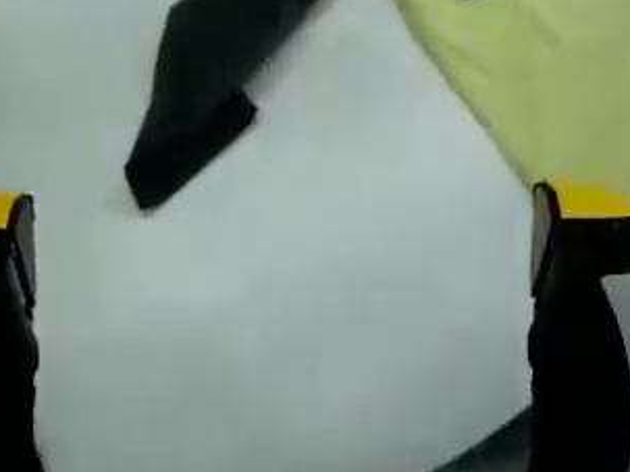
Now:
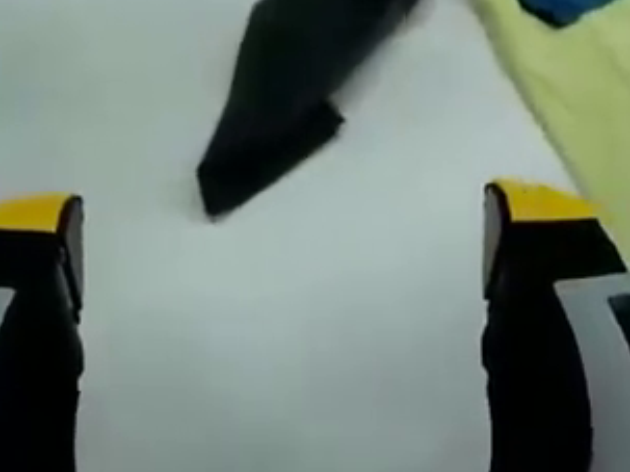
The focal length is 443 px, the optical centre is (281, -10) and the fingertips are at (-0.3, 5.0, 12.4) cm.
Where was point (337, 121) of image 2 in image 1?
[252, 110]
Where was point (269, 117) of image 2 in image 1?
[186, 113]
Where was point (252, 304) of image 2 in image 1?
[188, 289]
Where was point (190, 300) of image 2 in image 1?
[132, 290]
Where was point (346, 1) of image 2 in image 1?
out of view
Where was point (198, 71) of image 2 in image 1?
[124, 76]
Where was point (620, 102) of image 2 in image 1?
[540, 61]
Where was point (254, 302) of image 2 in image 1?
[190, 286]
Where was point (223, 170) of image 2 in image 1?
[147, 166]
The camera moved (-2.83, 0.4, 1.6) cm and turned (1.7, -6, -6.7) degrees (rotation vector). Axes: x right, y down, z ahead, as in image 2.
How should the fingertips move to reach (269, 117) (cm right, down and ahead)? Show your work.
Same point in image 1: (186, 113)
Lens distortion: too large to triangulate
Estimated depth ≈ 20.7 cm
Right of the camera ≈ -0.6 cm
Down from the camera ≈ 6.1 cm
From the fingertips = (right, down, depth) - fingertips = (-0.6, 6.1, 20.7) - (-0.3, 5.0, 12.4) = (-0.3, 1.1, 8.3) cm
Is that point where the fingertips would close? no
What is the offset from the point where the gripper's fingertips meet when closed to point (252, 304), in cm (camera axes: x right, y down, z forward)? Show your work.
Same point in image 1: (188, 289)
Lens distortion: too large to triangulate
Estimated depth ≈ 15.1 cm
Right of the camera ≈ -1.2 cm
Down from the camera ≈ 13.1 cm
From the fingertips = (right, down, depth) - fingertips = (-1.2, 13.1, 15.1) - (-0.3, 5.0, 12.4) = (-0.9, 8.1, 2.7) cm
Is that point where the fingertips would close? no
